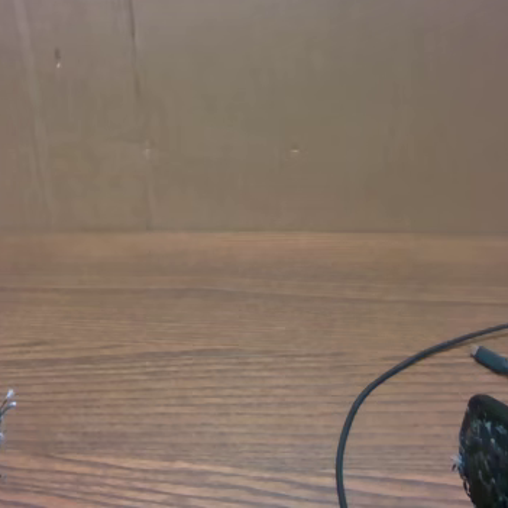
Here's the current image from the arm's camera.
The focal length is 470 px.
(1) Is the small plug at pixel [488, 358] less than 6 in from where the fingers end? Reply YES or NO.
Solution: NO
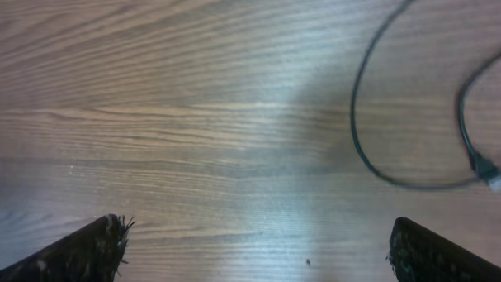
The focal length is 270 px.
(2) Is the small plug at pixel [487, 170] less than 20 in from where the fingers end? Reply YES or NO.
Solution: YES
